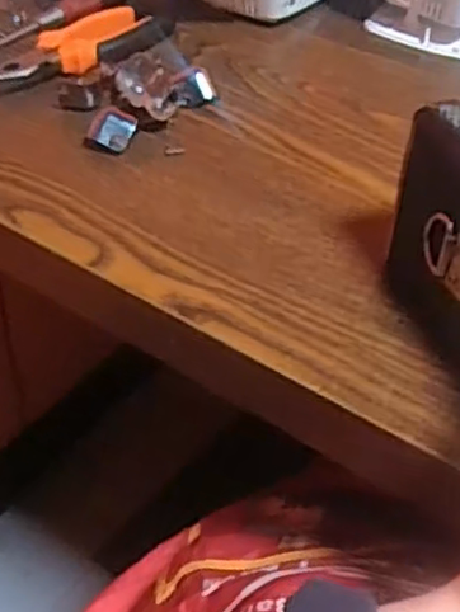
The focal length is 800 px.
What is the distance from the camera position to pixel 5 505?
3.589 ft

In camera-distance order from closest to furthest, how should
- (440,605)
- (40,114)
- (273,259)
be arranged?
(440,605) < (273,259) < (40,114)

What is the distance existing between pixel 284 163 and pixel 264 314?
0.437 feet

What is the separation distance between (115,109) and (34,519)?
782 mm

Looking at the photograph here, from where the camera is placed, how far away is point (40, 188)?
18.36 inches

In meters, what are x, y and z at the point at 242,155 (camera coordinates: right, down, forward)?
(0.008, -0.093, 0.497)

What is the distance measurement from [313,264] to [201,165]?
0.108 meters

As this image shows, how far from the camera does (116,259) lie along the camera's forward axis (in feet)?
1.380

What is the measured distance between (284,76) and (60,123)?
0.166 m

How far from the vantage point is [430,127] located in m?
0.361

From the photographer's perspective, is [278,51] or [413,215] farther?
[278,51]

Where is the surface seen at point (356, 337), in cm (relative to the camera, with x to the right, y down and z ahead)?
(6.2, 1.5, 39.0)

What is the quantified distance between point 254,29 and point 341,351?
33.9 centimetres

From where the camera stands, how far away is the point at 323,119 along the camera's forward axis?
534 millimetres

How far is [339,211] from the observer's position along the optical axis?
459 mm

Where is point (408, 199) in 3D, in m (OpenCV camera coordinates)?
(0.086, -0.051, 0.384)

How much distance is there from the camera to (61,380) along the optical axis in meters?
1.105

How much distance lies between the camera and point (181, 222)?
446mm

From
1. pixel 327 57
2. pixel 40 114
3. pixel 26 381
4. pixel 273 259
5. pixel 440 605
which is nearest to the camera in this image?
pixel 440 605

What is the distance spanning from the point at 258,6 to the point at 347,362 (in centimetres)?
34.2

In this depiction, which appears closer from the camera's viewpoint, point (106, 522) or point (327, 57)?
point (327, 57)

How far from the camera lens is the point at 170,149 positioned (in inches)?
19.55

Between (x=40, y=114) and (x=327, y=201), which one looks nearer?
(x=327, y=201)
